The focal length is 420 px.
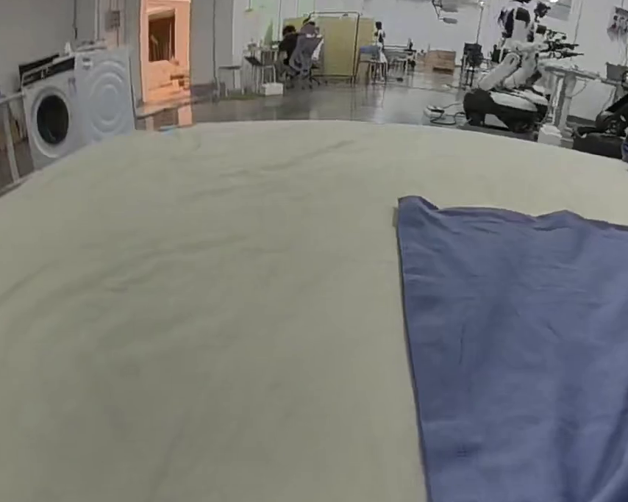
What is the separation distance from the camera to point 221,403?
0.223 m

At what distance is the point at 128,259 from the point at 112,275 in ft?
0.106

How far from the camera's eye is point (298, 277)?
1.123 feet

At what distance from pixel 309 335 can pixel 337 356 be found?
0.095 feet

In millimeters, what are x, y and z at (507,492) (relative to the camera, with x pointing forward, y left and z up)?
(148, -81, -107)

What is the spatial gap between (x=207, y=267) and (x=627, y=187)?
2.417ft

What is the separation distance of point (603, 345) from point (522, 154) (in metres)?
0.661

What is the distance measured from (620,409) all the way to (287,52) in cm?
715.2

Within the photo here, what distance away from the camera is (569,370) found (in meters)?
0.215

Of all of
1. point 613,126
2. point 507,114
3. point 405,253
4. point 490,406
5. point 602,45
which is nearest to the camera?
point 490,406

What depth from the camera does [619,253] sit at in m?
0.361

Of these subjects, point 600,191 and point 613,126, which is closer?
point 600,191

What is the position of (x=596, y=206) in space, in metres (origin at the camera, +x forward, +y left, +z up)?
(0.509, -0.397, 0.083)

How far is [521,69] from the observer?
371.2 centimetres

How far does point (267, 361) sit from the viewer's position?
25.2 centimetres

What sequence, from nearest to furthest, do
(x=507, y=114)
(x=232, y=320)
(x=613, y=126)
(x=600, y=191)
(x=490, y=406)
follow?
(x=490, y=406)
(x=232, y=320)
(x=600, y=191)
(x=613, y=126)
(x=507, y=114)

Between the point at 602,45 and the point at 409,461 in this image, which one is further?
the point at 602,45

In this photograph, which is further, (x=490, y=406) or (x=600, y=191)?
(x=600, y=191)

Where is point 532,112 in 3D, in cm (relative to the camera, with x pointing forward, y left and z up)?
(356.7, -196.7, 144.5)

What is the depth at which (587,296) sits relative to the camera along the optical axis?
28.9cm

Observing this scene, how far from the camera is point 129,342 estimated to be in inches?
11.10

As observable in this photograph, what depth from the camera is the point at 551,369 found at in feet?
0.717

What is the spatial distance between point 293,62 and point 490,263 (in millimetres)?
6875
